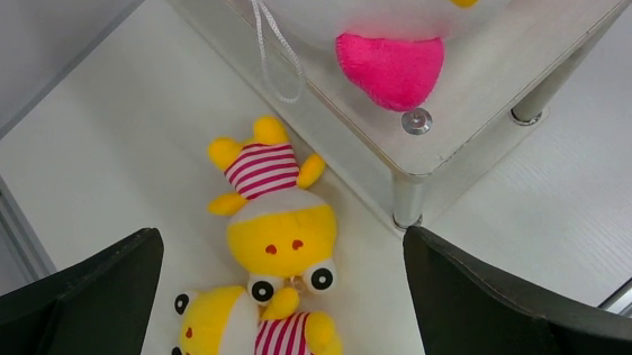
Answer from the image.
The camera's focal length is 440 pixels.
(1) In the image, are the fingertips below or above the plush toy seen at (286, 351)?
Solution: Above
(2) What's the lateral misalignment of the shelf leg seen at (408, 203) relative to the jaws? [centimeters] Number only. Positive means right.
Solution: 9.6
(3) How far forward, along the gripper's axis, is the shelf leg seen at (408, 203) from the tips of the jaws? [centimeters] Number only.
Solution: 11.9
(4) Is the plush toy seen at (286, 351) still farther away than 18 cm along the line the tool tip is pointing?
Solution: No
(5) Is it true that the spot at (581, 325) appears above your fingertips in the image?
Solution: No
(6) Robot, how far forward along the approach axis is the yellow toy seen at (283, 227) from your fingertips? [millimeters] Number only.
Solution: 177
